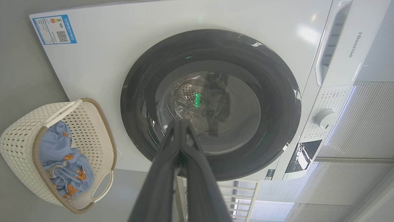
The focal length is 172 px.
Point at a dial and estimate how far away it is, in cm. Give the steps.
Location: (325, 118)
Edge pixels: (318, 125), (333, 111)
Apparent size = √((333 − 318)² + (125 − 111)²) = 21 px
Physical size ≈ 5.1 cm
Distance from the camera = focal length × physical size / apparent size = 172 × 5.1 / 21 = 41.8 cm
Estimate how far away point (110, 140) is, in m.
0.56
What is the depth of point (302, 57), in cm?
37.4
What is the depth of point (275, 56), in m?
0.35
